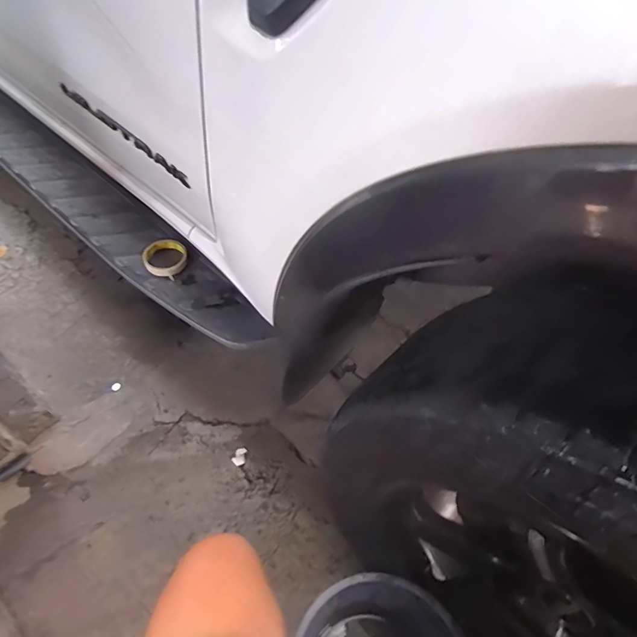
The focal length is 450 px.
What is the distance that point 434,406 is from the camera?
45.4cm

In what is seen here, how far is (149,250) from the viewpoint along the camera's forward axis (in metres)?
0.922

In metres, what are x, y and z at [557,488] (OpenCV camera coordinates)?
(0.195, 0.139, 0.365)

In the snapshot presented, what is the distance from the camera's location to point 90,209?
1.038 metres

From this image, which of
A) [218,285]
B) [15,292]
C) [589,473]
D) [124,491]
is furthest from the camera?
[15,292]

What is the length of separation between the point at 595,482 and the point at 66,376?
1.204m

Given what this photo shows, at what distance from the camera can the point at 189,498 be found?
1004 mm

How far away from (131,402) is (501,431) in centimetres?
100.2

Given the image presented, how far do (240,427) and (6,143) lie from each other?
0.915m

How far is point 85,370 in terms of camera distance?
46.90 inches

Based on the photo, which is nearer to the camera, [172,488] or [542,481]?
[542,481]

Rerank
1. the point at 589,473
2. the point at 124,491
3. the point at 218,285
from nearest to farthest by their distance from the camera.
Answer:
the point at 589,473
the point at 218,285
the point at 124,491

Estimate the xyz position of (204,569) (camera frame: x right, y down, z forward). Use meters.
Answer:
(-0.167, 0.367, 0.654)

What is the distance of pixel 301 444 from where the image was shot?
1.084 meters

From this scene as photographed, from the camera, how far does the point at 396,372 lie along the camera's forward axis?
1.773 feet

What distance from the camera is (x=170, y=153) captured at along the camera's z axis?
1147 mm

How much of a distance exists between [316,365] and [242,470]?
41.1cm

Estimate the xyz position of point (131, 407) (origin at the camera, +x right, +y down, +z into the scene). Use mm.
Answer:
(-479, 227, 1144)

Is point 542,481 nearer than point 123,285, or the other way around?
point 542,481

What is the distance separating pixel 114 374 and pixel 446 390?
1009mm

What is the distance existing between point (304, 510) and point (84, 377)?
0.670 m

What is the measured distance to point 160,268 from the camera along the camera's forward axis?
0.902 metres
